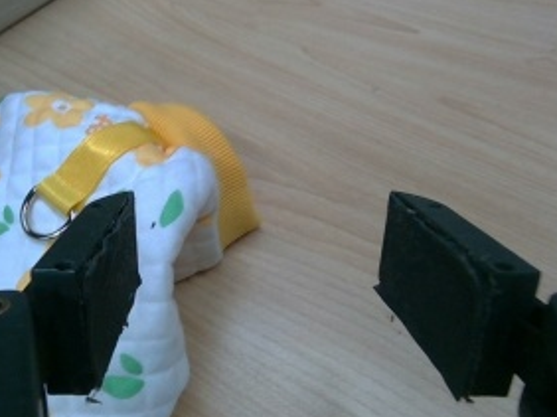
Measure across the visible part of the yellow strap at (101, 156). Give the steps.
Real size ≈ 4.6 cm
Edge pixels: (49, 202), (139, 124)
Size in the image = √((139 - 49)² + (202 - 124)²) = 119 px
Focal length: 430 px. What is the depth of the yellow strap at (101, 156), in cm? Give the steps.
Depth = focal length × real size / size in the image = 430 × 4.6 / 119 = 16.6 cm
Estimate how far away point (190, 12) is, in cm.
32.0
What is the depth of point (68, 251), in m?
0.07
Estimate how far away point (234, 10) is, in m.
0.31
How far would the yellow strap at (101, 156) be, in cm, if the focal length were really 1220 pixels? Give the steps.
Depth = focal length × real size / size in the image = 1220 × 4.6 / 119 = 47.2 cm
